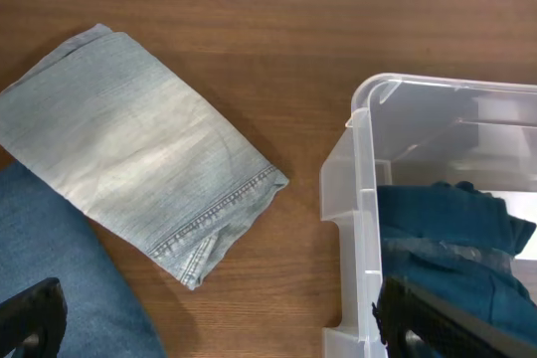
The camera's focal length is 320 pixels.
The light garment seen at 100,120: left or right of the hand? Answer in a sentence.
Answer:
It's left for the light garment seen at 100,120.
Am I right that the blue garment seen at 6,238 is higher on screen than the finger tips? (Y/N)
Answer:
Y.
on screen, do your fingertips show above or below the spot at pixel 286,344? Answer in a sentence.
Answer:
In the picture, the fingertips are above the spot at pixel 286,344.
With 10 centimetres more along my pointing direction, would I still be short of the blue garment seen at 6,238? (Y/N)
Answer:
Y.
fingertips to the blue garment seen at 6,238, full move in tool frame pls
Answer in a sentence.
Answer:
The gripper should go 18.3 centimetres left, 9.0 centimetres down and 14.9 centimetres forward.
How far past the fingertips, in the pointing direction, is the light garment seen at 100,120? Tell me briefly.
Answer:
The light garment seen at 100,120: 22.3 centimetres.
